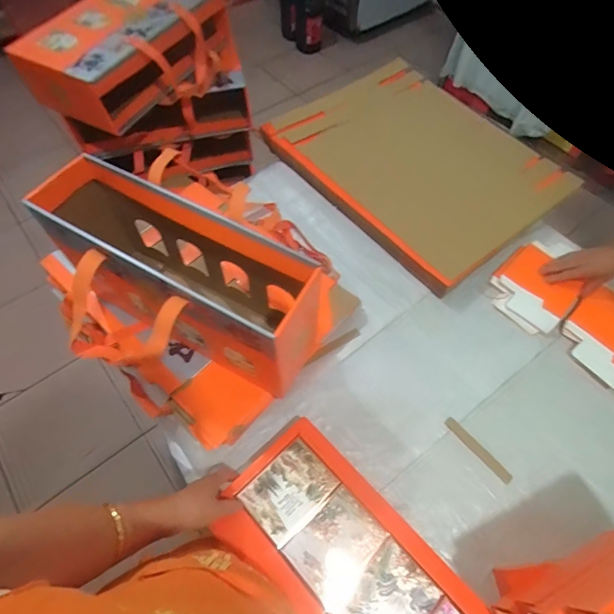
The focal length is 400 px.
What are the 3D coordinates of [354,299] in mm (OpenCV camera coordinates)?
(92, -15, 775)

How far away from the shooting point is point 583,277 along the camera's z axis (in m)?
0.786

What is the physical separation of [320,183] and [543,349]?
0.601 m

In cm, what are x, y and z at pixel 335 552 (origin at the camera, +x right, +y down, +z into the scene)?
(4.1, 35.1, 56.4)

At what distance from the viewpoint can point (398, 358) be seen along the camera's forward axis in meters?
0.768

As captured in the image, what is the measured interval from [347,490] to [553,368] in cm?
45.8

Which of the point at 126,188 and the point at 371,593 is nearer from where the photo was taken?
the point at 371,593

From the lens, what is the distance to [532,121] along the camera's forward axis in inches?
68.88

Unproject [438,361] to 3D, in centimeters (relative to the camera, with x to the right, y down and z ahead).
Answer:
(25.4, 10.5, 76.5)

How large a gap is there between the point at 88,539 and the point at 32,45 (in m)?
0.936

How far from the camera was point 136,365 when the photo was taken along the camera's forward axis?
709 millimetres

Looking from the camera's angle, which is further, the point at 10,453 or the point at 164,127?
the point at 10,453

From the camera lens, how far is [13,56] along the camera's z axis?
762 millimetres

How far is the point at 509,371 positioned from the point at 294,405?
40.6cm

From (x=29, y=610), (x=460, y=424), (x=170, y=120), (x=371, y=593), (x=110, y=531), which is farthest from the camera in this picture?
(x=170, y=120)

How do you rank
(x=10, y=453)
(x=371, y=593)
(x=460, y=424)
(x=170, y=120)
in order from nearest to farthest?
(x=371, y=593), (x=460, y=424), (x=170, y=120), (x=10, y=453)

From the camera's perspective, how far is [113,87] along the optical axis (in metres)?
0.826

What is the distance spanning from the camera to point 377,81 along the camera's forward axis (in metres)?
1.118

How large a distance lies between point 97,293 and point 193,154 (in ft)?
1.707

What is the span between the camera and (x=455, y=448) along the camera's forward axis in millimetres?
675

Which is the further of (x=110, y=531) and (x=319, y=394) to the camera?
(x=319, y=394)

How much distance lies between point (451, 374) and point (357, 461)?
9.58 inches

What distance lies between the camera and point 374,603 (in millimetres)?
530
